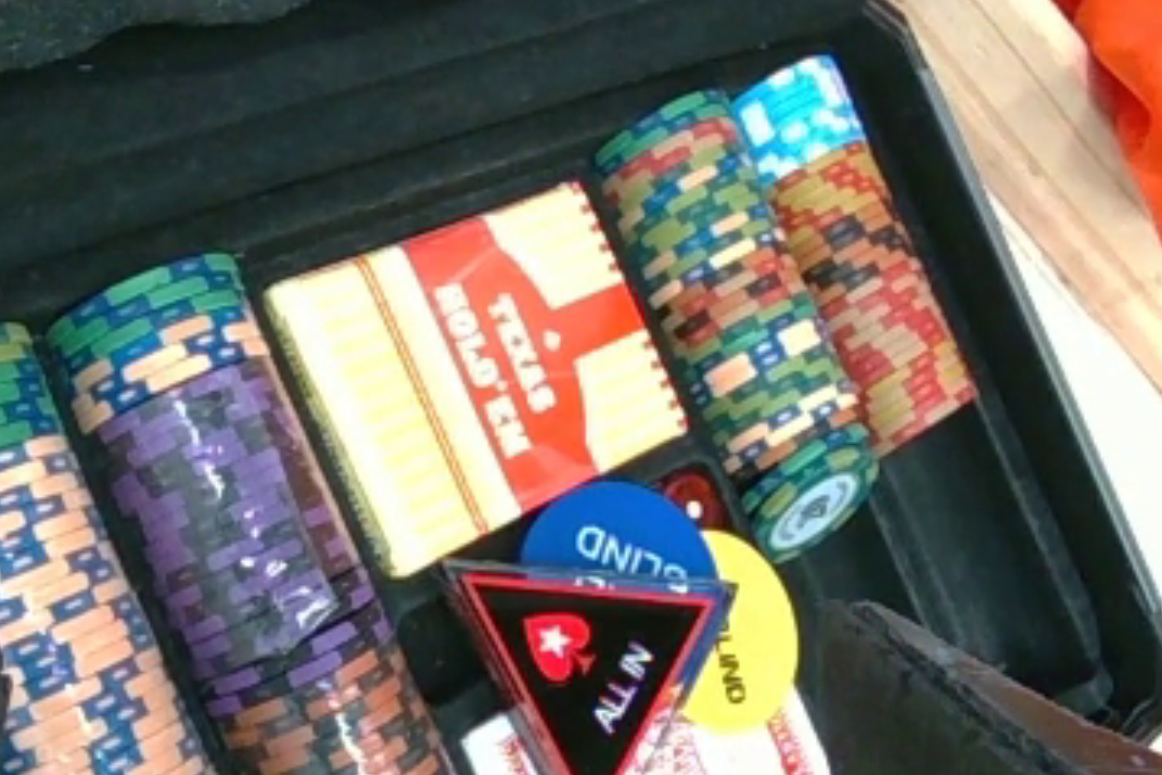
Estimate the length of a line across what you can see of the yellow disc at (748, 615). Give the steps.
Real span ≈ 4.4 cm
Opposite edges: (735, 732), (756, 551)
Span in the image = sqrt((756 - 735)^2 + (732 - 551)^2) = 182 px
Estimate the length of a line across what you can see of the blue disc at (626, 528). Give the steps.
Real span ≈ 3.9 cm
Opposite edges: (536, 522), (699, 533)
Span in the image = sqrt((699 - 536)^2 + (533 - 522)^2) = 163 px
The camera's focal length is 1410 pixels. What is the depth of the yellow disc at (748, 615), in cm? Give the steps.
Depth = focal length * real span / span in the image = 1410 * 4.4 / 182 = 34.1 cm
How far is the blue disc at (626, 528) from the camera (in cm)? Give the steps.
Depth = focal length * real span / span in the image = 1410 * 3.9 / 163 = 33.7 cm
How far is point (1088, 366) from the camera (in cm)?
47.5
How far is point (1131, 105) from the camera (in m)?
0.409
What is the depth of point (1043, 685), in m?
0.384
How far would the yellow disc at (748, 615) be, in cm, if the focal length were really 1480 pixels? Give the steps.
Depth = focal length * real span / span in the image = 1480 * 4.4 / 182 = 35.8 cm
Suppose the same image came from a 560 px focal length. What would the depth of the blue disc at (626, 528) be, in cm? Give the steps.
Depth = focal length * real span / span in the image = 560 * 3.9 / 163 = 13.4 cm
